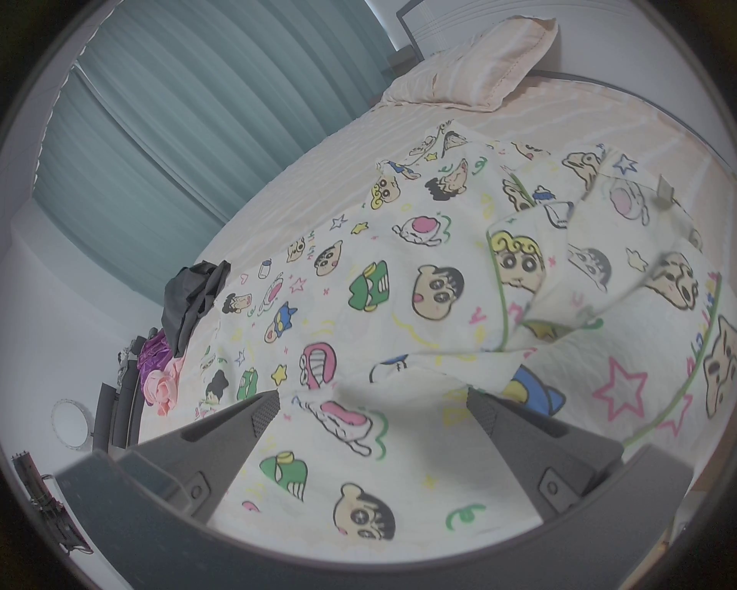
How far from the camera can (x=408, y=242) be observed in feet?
0.58

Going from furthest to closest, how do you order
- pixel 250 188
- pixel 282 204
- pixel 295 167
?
pixel 250 188, pixel 295 167, pixel 282 204

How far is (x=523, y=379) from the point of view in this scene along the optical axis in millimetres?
74

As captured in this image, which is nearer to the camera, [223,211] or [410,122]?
[410,122]

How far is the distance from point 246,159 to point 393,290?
1570 millimetres

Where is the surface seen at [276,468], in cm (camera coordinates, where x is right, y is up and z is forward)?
(-7.3, -13.7, 11.8)

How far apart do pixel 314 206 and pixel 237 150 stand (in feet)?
4.28

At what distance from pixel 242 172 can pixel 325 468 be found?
5.459ft

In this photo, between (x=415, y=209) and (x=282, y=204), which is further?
(x=282, y=204)

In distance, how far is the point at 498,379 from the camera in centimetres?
8.4

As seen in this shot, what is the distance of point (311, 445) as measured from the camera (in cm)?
11.8

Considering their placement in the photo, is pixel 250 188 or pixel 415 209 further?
pixel 250 188

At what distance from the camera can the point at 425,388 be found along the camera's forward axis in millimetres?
106

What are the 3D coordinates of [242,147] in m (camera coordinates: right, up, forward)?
(-0.857, 1.003, 1.004)

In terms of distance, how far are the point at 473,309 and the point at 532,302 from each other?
0.04m

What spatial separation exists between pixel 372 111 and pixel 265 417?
1098 mm

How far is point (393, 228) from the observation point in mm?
199

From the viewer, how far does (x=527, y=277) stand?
0.10 m

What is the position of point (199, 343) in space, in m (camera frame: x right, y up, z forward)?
(-0.378, -0.106, 0.353)

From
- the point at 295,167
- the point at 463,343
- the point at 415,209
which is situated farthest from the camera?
the point at 295,167

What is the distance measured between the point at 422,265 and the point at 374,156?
324mm

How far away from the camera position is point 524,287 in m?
0.10

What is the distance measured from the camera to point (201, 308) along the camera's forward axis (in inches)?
16.77
